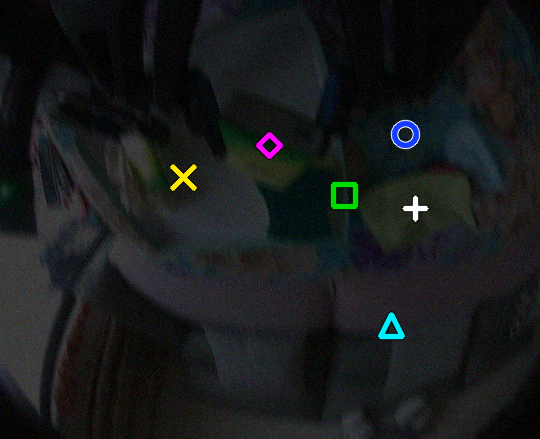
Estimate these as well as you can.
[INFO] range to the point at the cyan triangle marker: 53.5 centimeters
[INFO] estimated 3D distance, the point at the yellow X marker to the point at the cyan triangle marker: 74.6 centimeters
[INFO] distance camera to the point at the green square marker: 18.6 centimeters
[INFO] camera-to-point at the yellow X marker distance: 22.7 centimeters
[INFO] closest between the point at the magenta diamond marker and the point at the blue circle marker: the point at the magenta diamond marker
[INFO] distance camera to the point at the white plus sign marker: 18.9 centimeters
